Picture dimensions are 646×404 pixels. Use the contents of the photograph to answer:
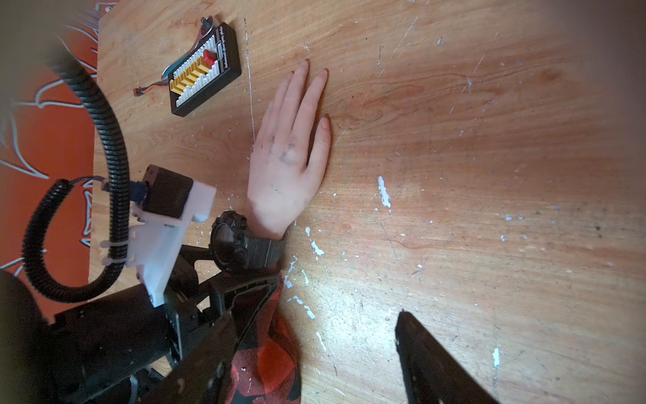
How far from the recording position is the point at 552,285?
15.2 centimetres

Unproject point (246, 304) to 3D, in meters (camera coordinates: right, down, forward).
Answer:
(-0.062, 0.089, 0.201)

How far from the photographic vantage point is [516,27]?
16.7 cm

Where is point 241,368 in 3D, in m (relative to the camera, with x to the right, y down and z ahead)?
(-0.069, 0.148, 0.210)

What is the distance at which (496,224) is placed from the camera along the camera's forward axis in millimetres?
168

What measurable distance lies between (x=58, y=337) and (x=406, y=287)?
0.245 m

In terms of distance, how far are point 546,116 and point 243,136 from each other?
30.0cm

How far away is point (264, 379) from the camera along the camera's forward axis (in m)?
0.216

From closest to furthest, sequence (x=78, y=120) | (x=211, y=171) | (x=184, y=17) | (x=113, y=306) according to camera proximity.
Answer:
(x=113, y=306)
(x=211, y=171)
(x=184, y=17)
(x=78, y=120)

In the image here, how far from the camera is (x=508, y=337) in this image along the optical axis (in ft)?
0.533

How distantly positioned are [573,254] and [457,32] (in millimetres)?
174

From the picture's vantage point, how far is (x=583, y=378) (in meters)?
0.144

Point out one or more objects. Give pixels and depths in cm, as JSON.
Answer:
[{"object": "watch", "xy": [238, 245], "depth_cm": 21.4}, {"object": "black connector board", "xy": [205, 69], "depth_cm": 32.2}]

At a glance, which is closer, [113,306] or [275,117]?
[113,306]

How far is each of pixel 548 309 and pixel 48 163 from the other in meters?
0.904

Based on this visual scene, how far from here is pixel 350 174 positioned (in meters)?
0.228

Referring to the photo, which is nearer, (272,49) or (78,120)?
(272,49)

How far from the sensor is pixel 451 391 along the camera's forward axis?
0.060 meters
